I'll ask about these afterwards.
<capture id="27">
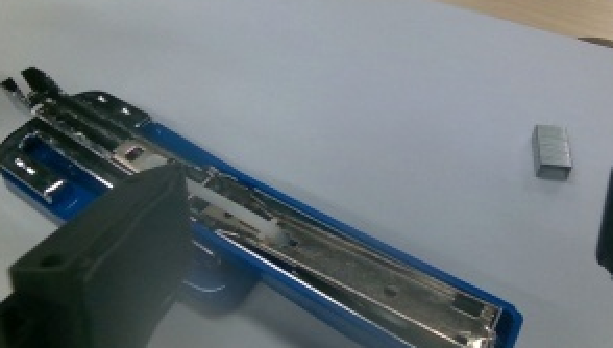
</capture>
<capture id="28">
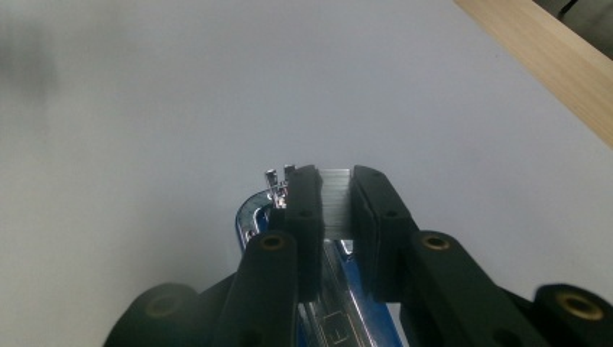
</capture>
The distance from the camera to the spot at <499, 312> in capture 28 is 0.050m.
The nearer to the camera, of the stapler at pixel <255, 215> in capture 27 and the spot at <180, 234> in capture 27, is the spot at <180, 234> in capture 27.
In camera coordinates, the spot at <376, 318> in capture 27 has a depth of 0.117m.
